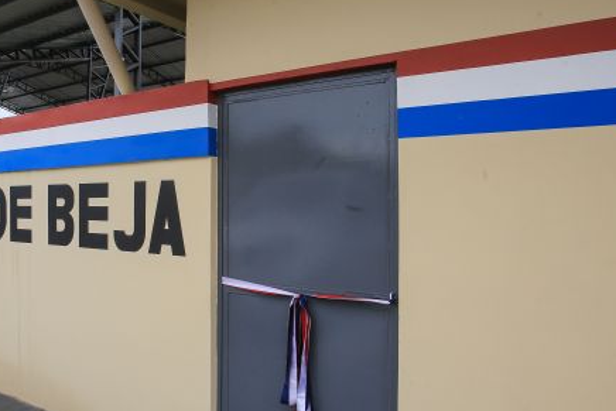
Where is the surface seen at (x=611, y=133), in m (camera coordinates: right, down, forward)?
(1.23, -0.29, 2.52)

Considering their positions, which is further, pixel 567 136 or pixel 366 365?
pixel 366 365

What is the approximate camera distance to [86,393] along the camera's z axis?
400 cm

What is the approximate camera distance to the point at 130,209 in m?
3.75

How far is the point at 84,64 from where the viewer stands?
14.2 metres

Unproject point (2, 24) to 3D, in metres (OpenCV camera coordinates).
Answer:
(-5.76, -3.44, 9.30)

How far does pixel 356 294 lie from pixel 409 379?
509 mm

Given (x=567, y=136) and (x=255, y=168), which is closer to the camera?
(x=567, y=136)

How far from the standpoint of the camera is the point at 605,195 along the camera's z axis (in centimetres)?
252

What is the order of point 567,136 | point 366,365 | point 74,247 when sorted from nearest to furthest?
point 567,136
point 366,365
point 74,247

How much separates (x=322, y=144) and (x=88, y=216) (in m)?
2.02

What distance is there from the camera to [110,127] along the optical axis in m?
3.81

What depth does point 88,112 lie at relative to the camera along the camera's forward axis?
12.9 feet

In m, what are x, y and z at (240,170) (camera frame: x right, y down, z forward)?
(-0.45, -0.23, 3.44)

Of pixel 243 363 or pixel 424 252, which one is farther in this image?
pixel 243 363

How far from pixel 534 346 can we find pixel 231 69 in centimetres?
232

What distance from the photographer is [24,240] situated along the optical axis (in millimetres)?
4403

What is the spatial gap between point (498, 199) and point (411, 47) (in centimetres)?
90

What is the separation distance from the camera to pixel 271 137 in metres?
3.34

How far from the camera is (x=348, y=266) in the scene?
309cm

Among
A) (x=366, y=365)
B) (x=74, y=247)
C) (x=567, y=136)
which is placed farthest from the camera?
(x=74, y=247)

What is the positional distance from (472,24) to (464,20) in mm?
48

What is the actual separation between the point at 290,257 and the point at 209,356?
0.87m
